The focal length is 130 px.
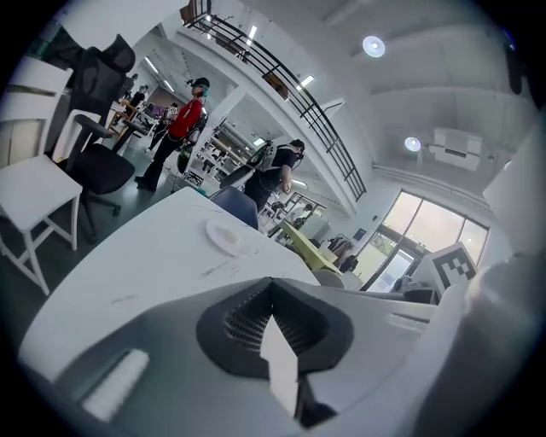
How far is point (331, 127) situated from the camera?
303.6 centimetres

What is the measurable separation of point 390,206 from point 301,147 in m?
4.442

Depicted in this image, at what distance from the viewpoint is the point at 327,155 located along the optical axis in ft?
10.271

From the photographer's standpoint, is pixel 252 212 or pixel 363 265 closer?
pixel 252 212

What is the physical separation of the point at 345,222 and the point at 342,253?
1.386m

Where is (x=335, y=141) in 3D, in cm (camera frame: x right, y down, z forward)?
(182.9, -216.5, 325.2)

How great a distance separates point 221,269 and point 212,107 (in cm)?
542.9

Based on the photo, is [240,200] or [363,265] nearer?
[240,200]

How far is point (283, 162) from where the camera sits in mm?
1359

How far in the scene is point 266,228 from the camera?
5173 mm

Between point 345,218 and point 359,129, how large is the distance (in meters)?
3.326

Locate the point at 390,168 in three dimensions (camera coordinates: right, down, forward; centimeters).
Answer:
(439.1, -175.4, 368.9)

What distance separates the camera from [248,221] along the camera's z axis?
0.887 m

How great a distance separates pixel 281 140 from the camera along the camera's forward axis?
3.247 m

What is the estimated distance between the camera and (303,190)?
5873mm

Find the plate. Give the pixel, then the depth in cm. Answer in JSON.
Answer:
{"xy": [225, 236], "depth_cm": 34.3}

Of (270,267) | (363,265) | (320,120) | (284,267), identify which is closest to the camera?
(270,267)

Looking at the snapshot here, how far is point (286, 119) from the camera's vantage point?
2465mm
